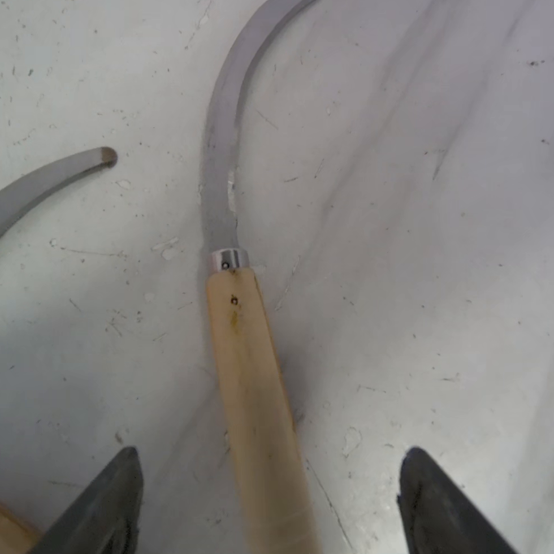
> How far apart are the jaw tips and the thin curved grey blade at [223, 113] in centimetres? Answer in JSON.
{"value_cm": 14.3}
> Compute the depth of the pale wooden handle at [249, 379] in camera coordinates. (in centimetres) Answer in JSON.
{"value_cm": 13.1}
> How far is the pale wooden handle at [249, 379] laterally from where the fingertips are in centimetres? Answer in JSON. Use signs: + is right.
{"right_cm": -1.0}
